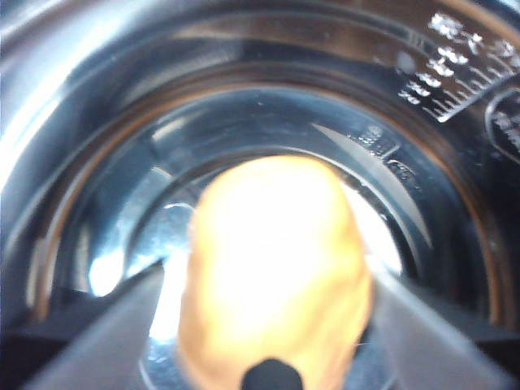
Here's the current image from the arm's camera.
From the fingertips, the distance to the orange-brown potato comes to 3.7 centimeters.
